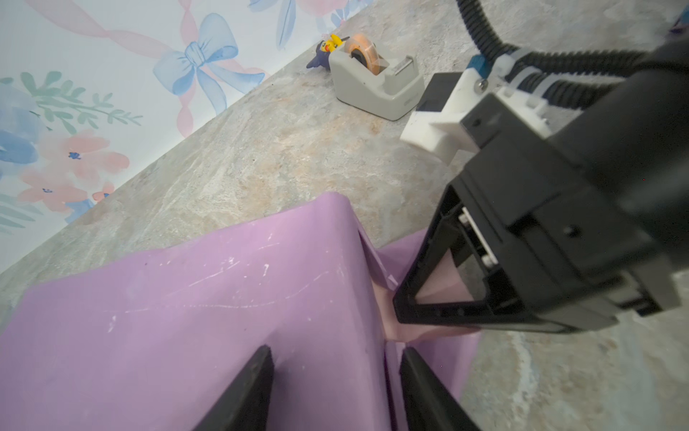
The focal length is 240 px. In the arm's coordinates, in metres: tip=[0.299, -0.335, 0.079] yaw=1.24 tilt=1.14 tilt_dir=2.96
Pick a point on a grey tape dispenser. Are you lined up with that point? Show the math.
Grey tape dispenser: pixel (375, 85)
Where the gripper would land if lowered straight down: (337, 360)
Gap right in the picture ≈ 0.037 m
Gap up in the picture ≈ 0.256 m
Picture right, in the arm's axes = (cos(yaw), sin(yaw)) = (cos(1.24), sin(1.24)) = (0.325, 0.946)
Picture up, in the arm's axes = (-sin(yaw), cos(yaw)) = (-0.946, 0.325)
Move = gap right * picture right + gap up * picture up = 0.037 * (0.325, 0.946) + 0.256 * (-0.946, 0.325) = (-0.230, 0.118) m
New position = tip + move = (0.299, -0.335) + (-0.230, 0.118) = (0.069, -0.217) m
Distance to move = sqrt((-0.230)^2 + 0.118^2) = 0.259 m
Lined up (within 0.02 m)? 0.259 >= 0.02, so no
